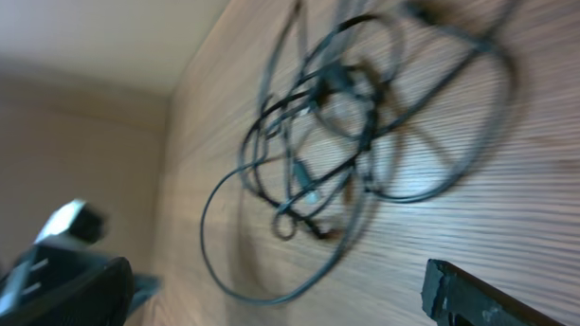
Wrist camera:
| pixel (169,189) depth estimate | 0.776 meters |
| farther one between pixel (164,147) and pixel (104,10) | pixel (164,147) |
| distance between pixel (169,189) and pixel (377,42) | 0.694 meters |
